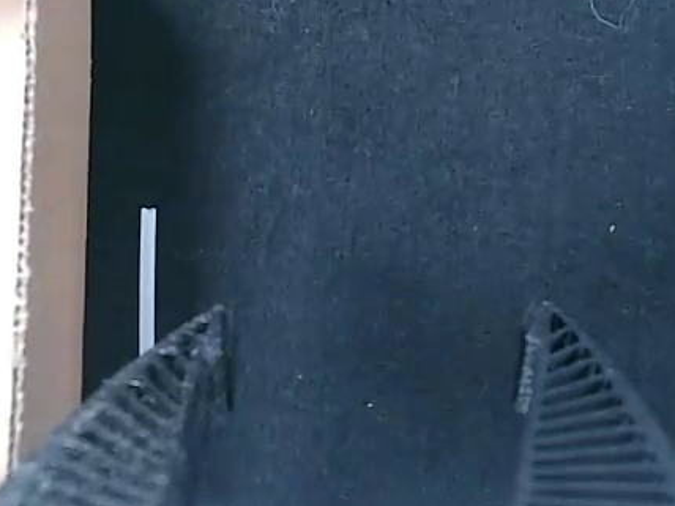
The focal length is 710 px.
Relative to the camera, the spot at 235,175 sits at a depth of 17.8 cm.
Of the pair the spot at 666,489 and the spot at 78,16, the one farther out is the spot at 78,16.
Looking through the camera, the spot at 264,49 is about 18.3 cm away.
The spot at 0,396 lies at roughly 16.6 cm from the camera.
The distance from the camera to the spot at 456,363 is 18.0 cm.
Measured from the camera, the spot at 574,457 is 9.5 cm away.
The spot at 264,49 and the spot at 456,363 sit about 9.4 cm from each other.
